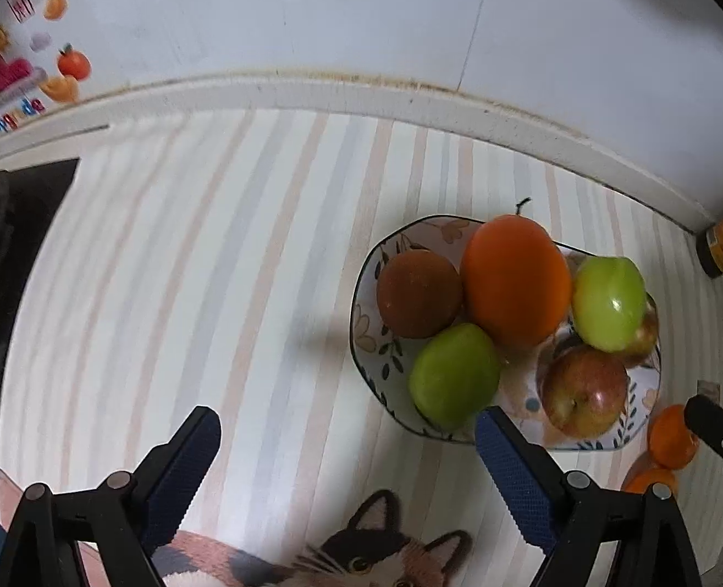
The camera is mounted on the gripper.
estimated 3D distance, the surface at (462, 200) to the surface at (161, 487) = 11.3 inches
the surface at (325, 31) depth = 9.0 inches
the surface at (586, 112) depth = 9.4 inches
